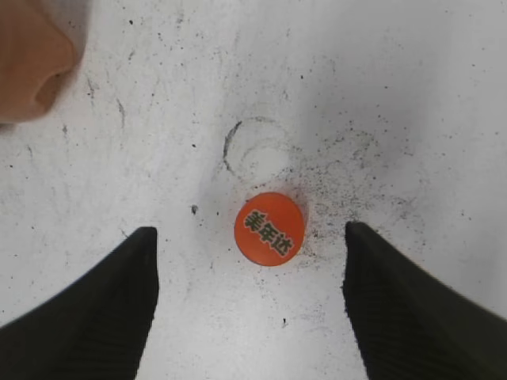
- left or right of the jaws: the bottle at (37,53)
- left
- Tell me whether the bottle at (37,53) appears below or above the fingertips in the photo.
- above
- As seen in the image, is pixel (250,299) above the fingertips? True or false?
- false
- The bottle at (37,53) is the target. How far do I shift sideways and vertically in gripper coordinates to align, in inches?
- 3.2 in to the left, 2.1 in up
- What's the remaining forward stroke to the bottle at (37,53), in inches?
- 2.4 in
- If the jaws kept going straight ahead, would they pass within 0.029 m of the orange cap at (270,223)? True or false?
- true
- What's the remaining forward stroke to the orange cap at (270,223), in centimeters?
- 3.5 cm
